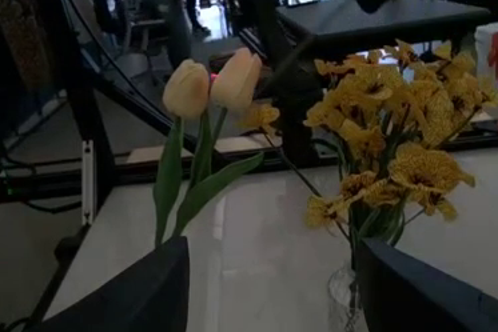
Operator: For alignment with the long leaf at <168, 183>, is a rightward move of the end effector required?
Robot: no
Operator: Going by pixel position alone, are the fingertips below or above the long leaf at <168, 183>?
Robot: below
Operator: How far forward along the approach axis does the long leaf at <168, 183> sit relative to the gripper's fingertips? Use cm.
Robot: 20.7
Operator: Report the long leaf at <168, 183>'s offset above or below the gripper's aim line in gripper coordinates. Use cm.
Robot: down: 6.1
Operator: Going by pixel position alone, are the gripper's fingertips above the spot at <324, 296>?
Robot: yes
